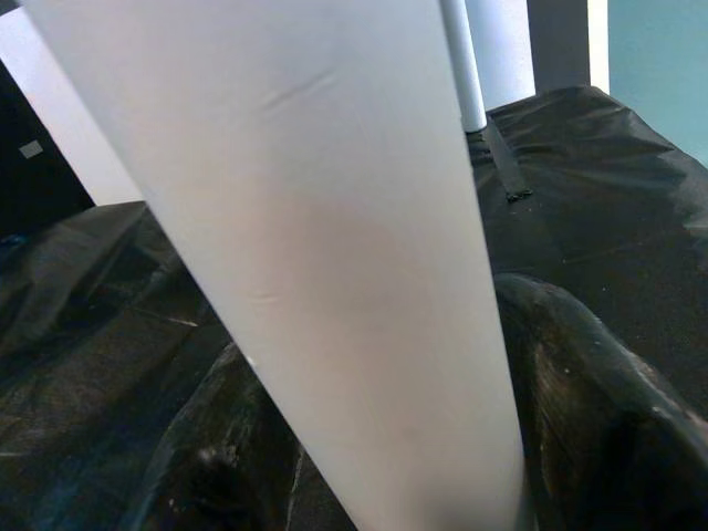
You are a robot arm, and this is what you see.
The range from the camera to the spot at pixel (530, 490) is 0.070 m.
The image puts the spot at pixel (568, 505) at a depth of 0.064 m.
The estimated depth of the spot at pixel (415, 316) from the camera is 0.053 m.
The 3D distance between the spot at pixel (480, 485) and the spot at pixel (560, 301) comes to 0.030 m.
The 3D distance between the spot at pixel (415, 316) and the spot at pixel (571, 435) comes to 0.029 m.
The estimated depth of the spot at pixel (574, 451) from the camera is 0.061 m.
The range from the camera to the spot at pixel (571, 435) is 0.061 m.
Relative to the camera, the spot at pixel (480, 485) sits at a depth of 0.062 m.
